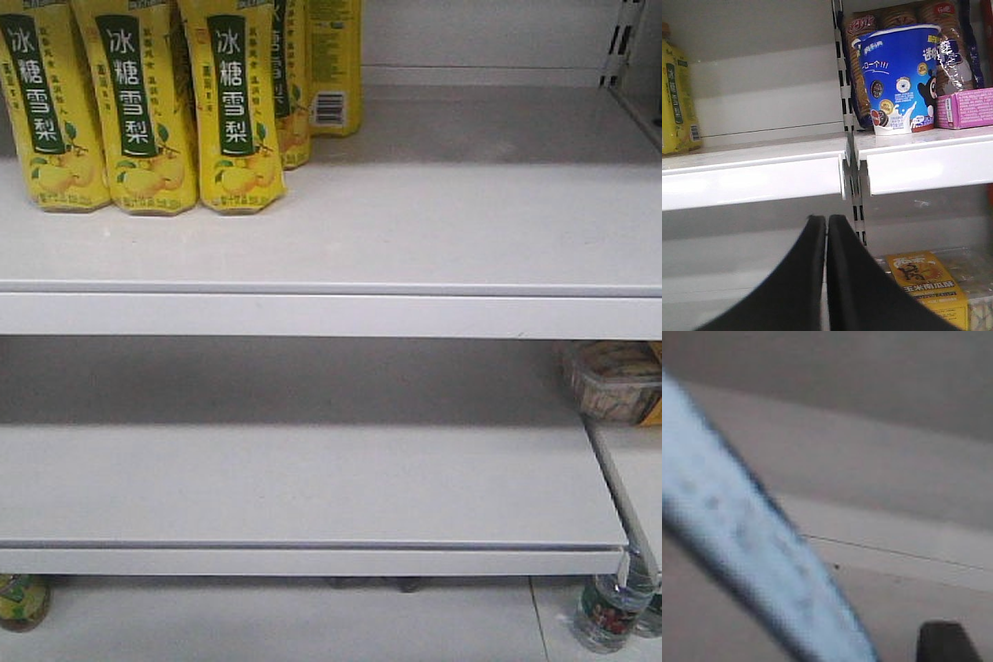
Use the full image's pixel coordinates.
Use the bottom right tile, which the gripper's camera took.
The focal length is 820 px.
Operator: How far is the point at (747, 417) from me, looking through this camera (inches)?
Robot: 24.7
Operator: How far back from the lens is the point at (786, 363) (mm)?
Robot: 608
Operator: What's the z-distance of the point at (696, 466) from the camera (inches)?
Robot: 3.2
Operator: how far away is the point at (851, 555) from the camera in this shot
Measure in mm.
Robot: 666
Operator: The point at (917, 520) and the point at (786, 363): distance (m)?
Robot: 0.166
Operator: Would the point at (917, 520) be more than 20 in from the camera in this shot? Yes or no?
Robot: Yes.
